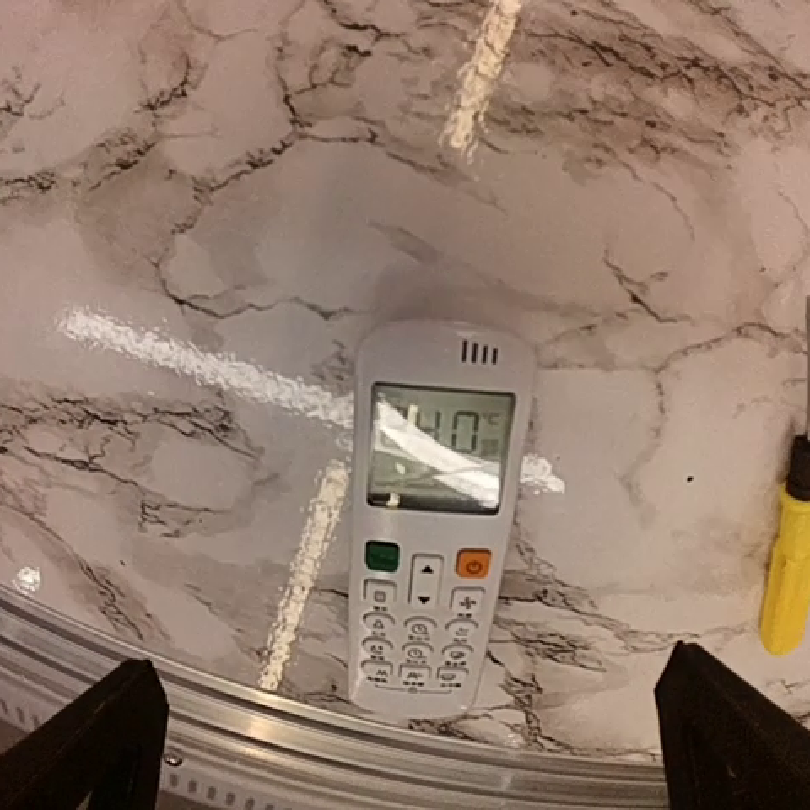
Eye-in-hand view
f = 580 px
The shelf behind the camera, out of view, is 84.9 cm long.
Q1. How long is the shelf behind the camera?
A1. The shelf behind the camera is 84.9 cm long.

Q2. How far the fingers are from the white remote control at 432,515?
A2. 2.7 inches

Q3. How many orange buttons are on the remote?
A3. Just one

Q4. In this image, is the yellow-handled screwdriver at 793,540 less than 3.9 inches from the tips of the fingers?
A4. no

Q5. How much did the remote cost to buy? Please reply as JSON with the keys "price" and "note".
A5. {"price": null, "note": "The photo can't show what the remote cost."}

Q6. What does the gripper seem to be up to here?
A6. It seems to be positioned over the marble-patterned surface, possibly to pick up the remote.

